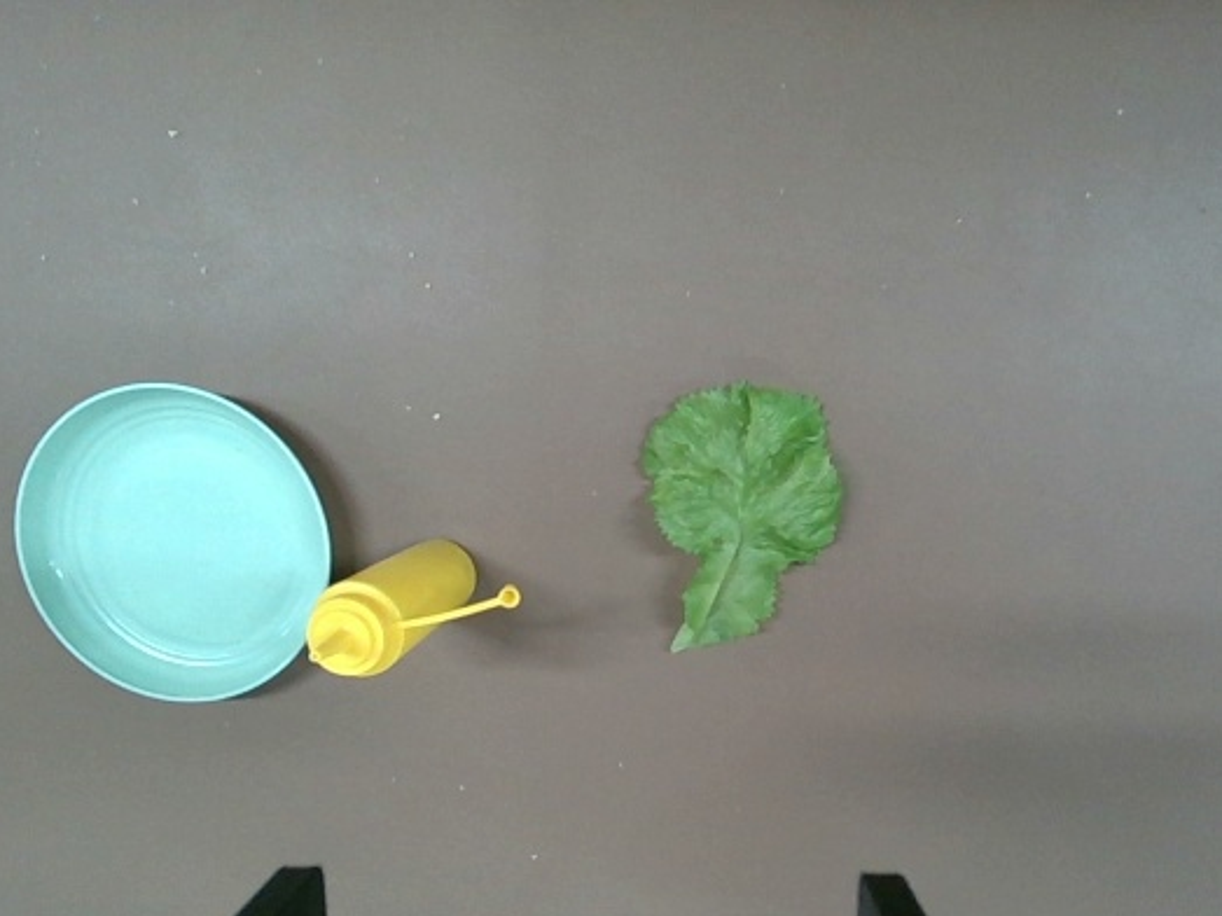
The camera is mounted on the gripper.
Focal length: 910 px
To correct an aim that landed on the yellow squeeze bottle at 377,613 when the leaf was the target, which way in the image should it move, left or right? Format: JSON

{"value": "right"}

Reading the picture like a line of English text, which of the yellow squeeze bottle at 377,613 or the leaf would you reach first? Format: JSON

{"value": "the yellow squeeze bottle"}

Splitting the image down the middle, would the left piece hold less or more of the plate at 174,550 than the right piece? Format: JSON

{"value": "more"}

